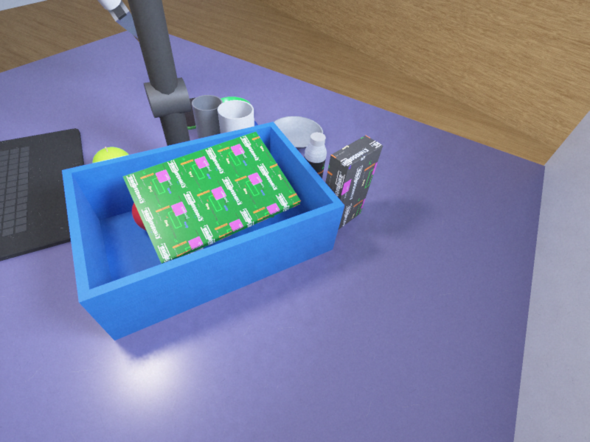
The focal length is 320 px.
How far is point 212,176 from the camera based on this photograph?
0.54 m

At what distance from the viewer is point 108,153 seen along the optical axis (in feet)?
2.09

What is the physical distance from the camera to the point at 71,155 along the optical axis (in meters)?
0.71

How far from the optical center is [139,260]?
55.9 centimetres

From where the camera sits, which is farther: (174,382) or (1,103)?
(1,103)

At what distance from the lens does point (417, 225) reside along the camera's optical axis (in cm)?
66.3

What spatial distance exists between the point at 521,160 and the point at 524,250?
12.60 inches

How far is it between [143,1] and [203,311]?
46.4 cm

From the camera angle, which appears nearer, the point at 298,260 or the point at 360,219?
the point at 298,260

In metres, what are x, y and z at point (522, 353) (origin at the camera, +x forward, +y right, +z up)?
(0.501, 0.353, -0.205)

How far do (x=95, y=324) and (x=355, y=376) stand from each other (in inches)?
15.43

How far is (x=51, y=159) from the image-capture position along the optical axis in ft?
2.29

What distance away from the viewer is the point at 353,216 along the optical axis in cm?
65.6

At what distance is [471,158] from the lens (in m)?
0.83

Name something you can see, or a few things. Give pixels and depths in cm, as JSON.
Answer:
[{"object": "bowl", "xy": [298, 130], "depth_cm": 85.0}, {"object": "box", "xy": [353, 174], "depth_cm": 53.3}, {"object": "bottle", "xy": [316, 152], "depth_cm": 64.9}, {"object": "book", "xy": [209, 195], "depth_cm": 52.5}]

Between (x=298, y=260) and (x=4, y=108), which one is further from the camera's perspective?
(x=4, y=108)

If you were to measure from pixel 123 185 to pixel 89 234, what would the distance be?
12.3 centimetres

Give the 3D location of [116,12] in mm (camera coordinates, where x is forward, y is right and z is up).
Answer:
(645, -355, 415)
